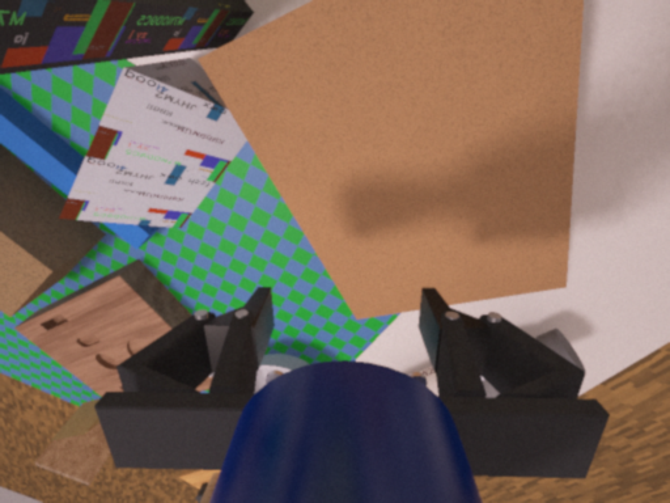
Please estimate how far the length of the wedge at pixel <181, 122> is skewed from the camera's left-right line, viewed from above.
47 deg

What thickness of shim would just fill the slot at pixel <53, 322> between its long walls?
0.3 inches

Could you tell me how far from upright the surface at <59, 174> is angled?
90 deg

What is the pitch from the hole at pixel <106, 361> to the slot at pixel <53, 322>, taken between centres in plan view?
2.2 inches

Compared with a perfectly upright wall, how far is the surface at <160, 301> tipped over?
0 deg

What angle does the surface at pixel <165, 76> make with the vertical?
1 deg

